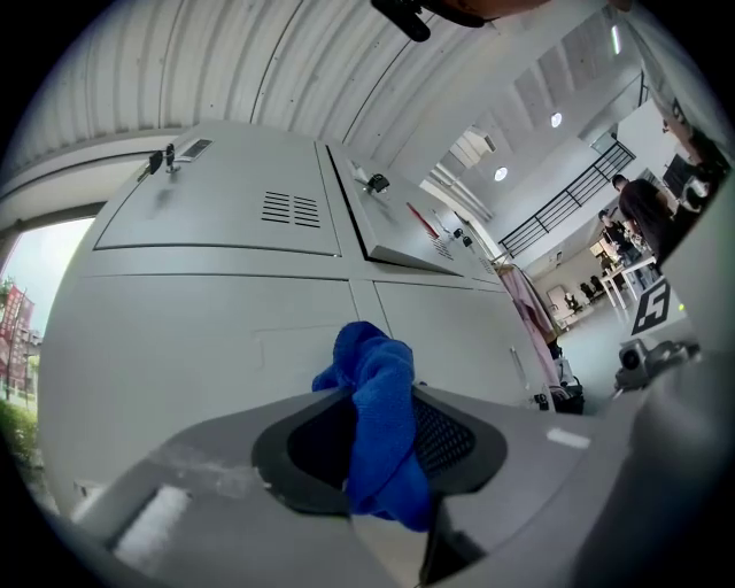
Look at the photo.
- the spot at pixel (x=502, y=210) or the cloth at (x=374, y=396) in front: the cloth at (x=374, y=396)
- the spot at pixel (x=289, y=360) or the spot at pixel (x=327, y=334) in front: the spot at pixel (x=289, y=360)
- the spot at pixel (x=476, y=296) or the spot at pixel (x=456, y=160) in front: the spot at pixel (x=476, y=296)
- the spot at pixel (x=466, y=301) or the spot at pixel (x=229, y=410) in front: the spot at pixel (x=229, y=410)
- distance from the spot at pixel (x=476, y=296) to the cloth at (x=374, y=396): 0.331 metres
